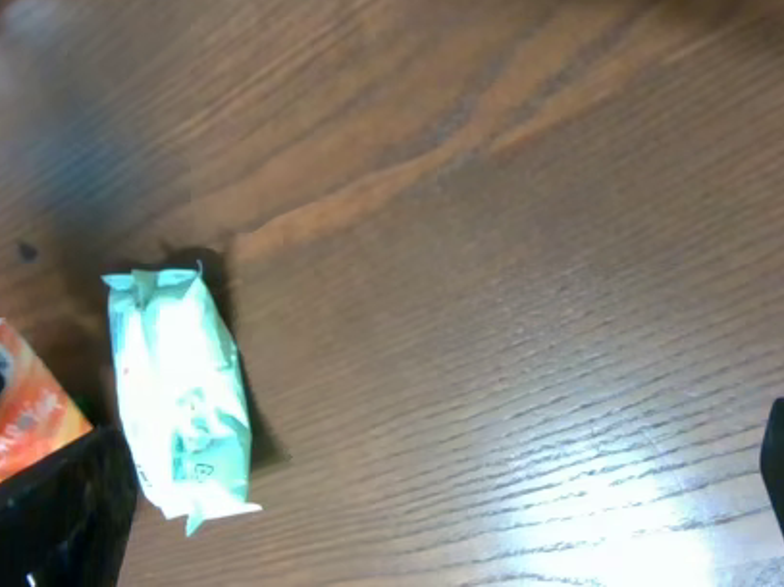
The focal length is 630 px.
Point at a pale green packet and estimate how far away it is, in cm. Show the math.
Pixel: (174, 347)
Edges: (161, 271), (200, 522)
Span in the image = sqrt((200 - 161)^2 + (522 - 271)^2) = 254 px
Real span: about 12.4 cm
Distance from the camera = focal length * real span / span in the image = 630 * 12.4 / 254 = 30.8 cm
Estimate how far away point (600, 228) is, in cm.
24.3
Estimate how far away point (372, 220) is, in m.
0.280
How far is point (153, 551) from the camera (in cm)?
34.3
